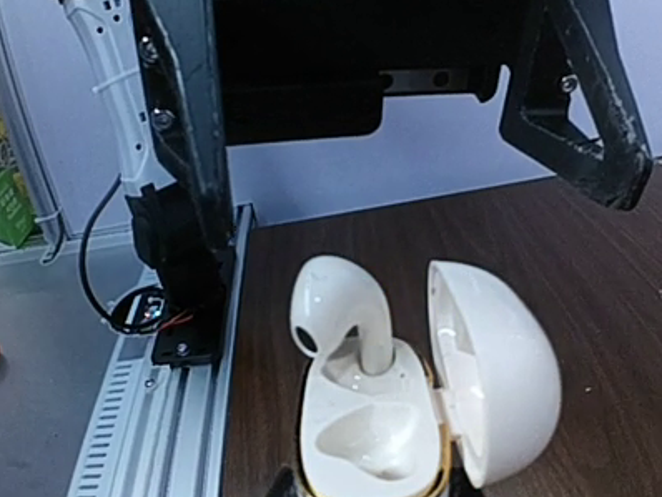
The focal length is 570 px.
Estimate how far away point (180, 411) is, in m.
0.44
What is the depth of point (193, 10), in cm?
11.1
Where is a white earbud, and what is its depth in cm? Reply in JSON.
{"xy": [340, 298], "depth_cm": 9.3}
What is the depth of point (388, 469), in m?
0.07
